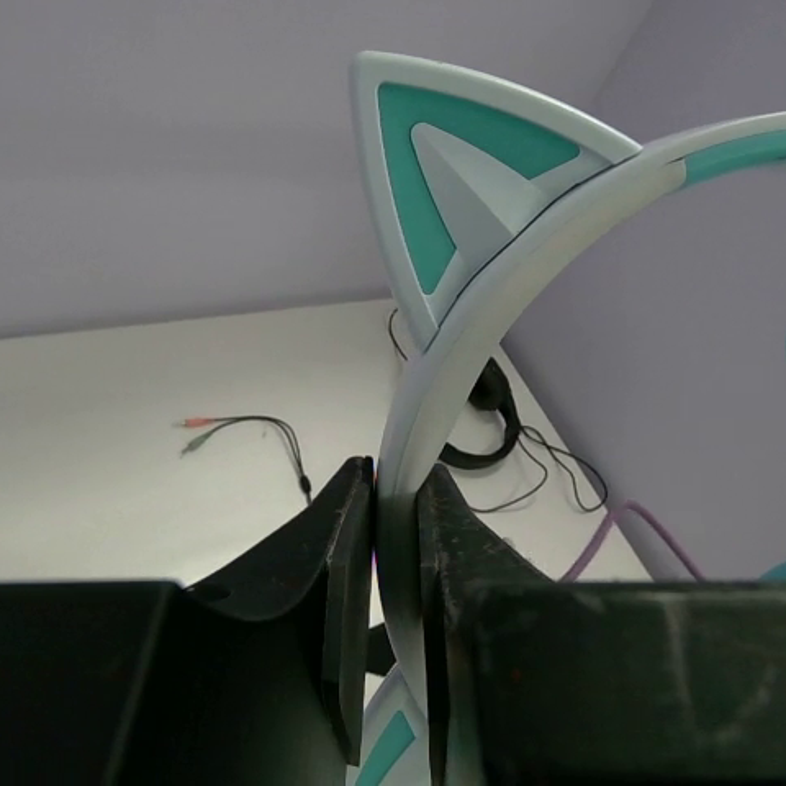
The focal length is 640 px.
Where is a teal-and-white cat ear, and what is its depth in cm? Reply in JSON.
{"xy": [467, 151], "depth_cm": 11.2}
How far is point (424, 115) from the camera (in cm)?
11.0
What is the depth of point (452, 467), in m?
0.885
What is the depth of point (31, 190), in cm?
59.9
